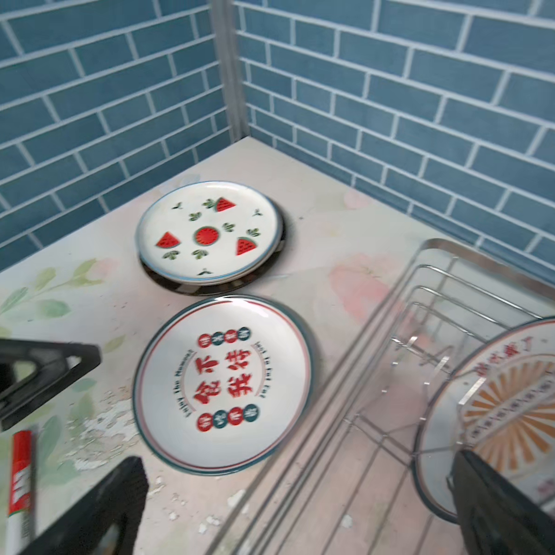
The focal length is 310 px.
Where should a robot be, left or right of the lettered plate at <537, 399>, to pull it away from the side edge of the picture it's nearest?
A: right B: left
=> B
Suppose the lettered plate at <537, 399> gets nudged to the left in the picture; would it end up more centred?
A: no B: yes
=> B
